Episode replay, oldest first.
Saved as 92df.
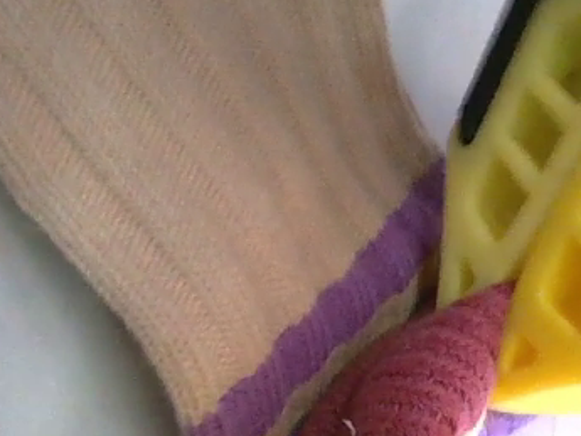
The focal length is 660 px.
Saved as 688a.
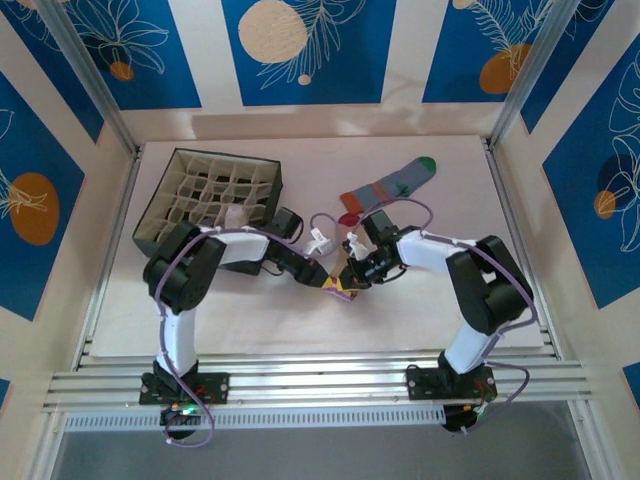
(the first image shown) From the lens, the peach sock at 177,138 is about 11.0 centimetres away.
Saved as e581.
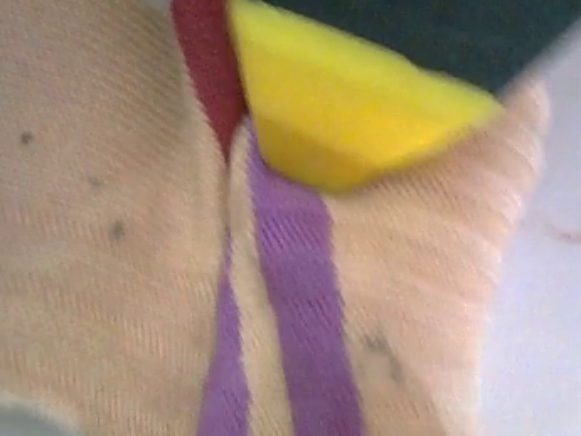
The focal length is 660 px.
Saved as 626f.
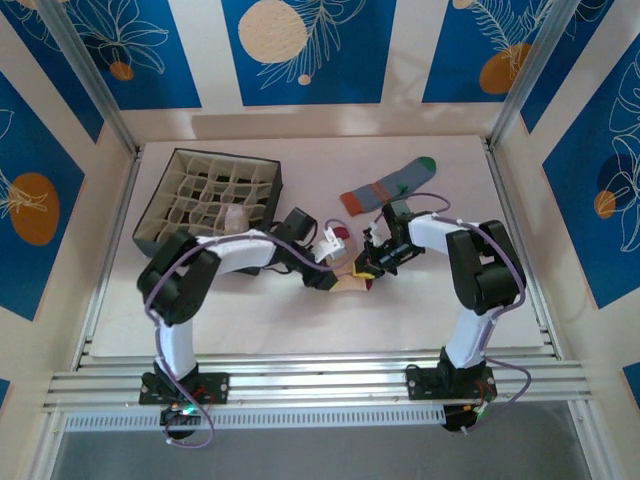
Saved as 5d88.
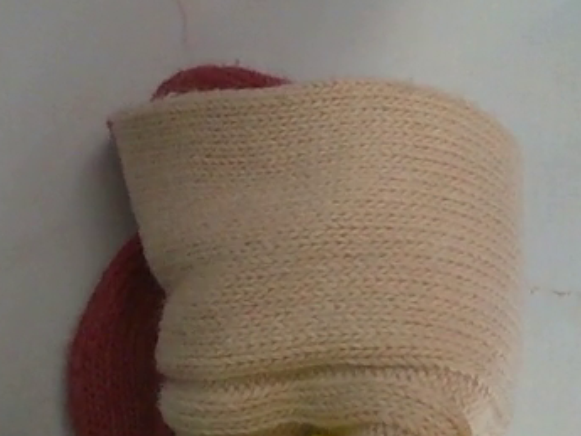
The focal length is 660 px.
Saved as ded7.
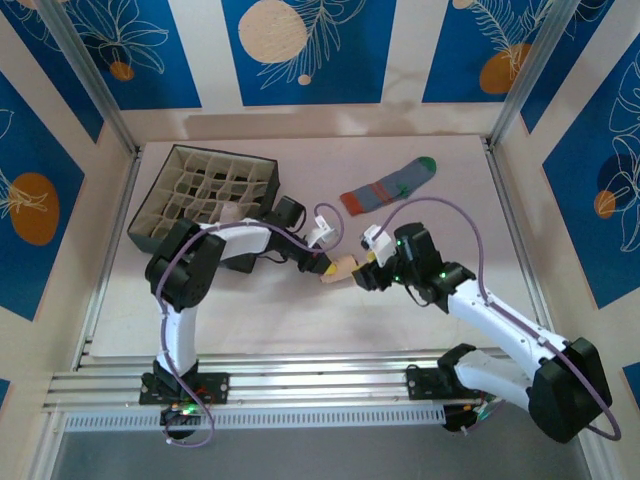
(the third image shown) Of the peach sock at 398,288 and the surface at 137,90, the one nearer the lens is the peach sock at 398,288.
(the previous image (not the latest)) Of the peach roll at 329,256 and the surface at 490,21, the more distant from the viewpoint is the surface at 490,21.
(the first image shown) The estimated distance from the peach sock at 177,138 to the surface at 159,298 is 2.6 centimetres.
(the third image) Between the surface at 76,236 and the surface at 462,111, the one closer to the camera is the surface at 462,111.
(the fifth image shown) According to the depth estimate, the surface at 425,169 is 8.6 centimetres from the camera.
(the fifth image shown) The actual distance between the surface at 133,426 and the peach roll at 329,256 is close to 4.7 centimetres.
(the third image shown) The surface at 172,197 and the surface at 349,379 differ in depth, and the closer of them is the surface at 349,379.
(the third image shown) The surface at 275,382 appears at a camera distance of 9.6 centimetres.
